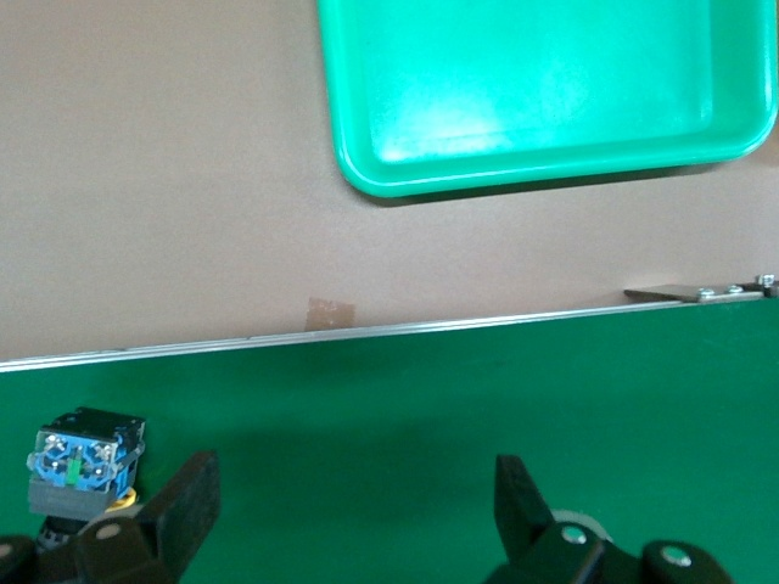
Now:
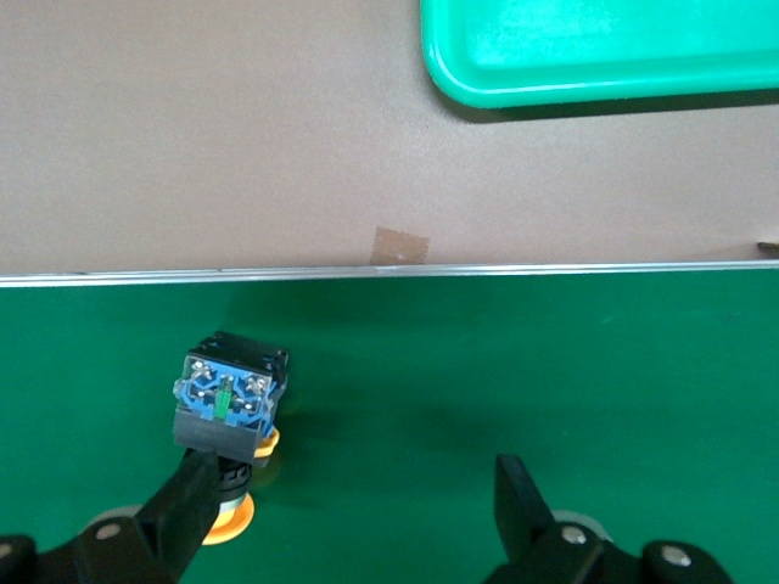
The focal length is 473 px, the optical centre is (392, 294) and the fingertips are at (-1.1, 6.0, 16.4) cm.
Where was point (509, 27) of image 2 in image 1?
[406, 131]
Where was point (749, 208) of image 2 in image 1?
[613, 263]
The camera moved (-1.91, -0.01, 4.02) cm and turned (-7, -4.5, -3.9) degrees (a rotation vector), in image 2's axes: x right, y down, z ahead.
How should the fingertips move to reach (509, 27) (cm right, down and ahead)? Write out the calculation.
Same point in image 1: (406, 131)
Lens distortion: small
With the camera's turn undone = (406, 131) rotated by (7, 4.5, 3.9) degrees = (459, 65)
Shift in x = 459 - 509 = -50 px
Pixels from centre = 459 - 392 = 67 px
Depth = (focal length * move right - pixels from centre * move ahead) / shift = (473 * (-1.91) - 67 * 4.02) / (-50) = (-903.43 - 269.34) / (-50) = -1172.77 / (-50) = 23.5 cm
Right of the camera: about 5.8 cm
Down from the camera: about -13.5 cm
Offset = (right, down, depth) - fingertips = (5.8, -13.5, 23.5) - (-1.1, 6.0, 16.4) = (6.9, -19.5, 7.1) cm
Would closing now pinch that exact spot? no
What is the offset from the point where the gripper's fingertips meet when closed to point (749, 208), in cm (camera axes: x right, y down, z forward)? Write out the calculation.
Same point in image 1: (613, 263)
Lens distortion: small
With the camera's turn undone = (613, 263) rotated by (7, 4.5, 3.9) degrees = (667, 219)
Shift in x = 667 - 749 = -82 px
Pixels from centre = 667 - 392 = 275 px
Depth = (focal length * move right - pixels from centre * move ahead) / shift = (473 * (-1.91) - 275 * 4.02) / (-82) = (-903.43 - 1105.5) / (-82) = -2008.93 / (-82) = 24.5 cm
Right of the camera: about 18.7 cm
Down from the camera: about -4.5 cm
Offset = (right, down, depth) - fingertips = (18.7, -4.5, 24.5) - (-1.1, 6.0, 16.4) = (19.8, -10.5, 8.1) cm
Would closing now pinch that exact spot? no
